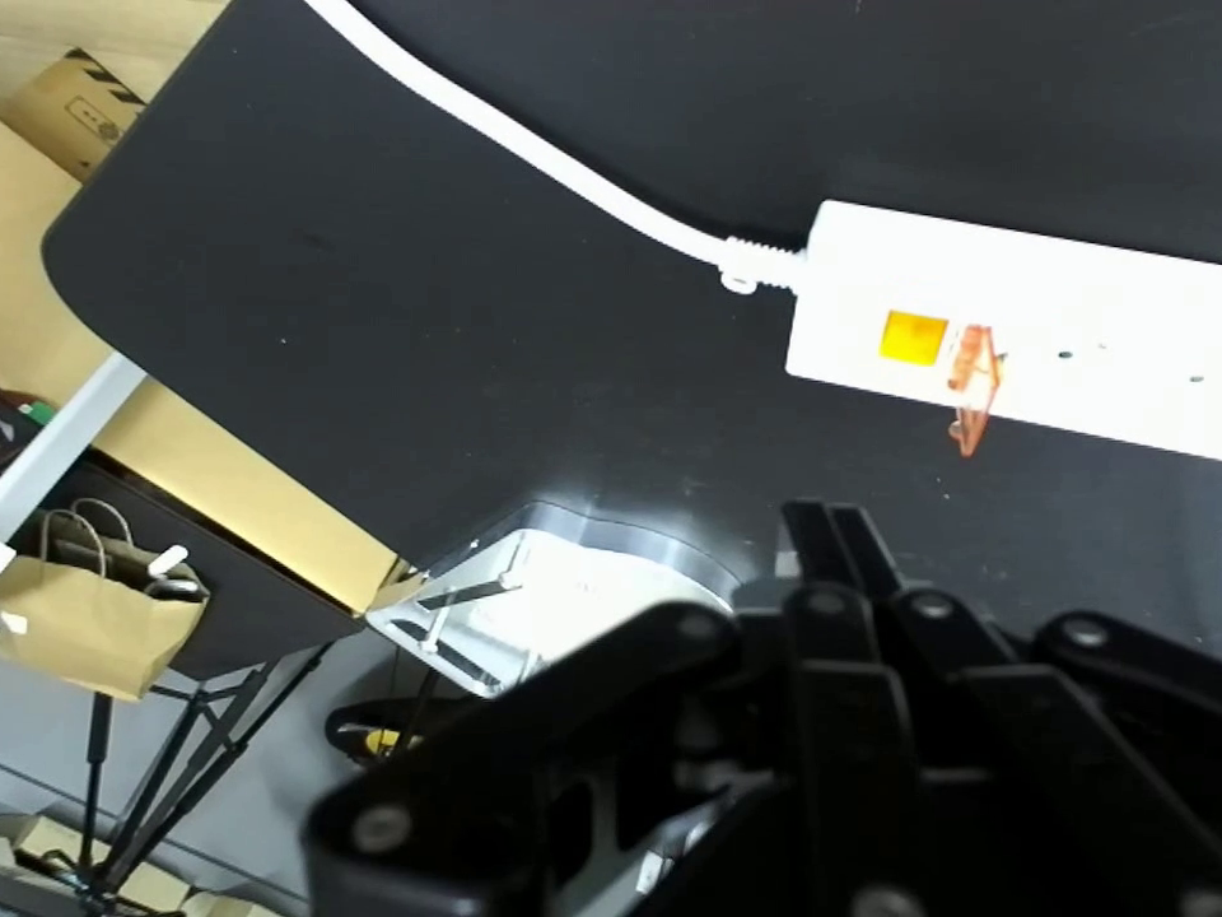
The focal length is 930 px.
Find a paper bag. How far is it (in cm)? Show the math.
Pixel: (102, 634)
Edges: (22, 557), (164, 667)
Span in the image = sqrt((164 - 22)**2 + (667 - 557)**2) = 180 px
Real span ~ 24.2 cm
Depth = focal length * real span / span in the image = 930 * 24.2 / 180 = 125.0 cm
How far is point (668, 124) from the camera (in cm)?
31.3
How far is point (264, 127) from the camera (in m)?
0.359
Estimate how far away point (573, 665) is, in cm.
11.2
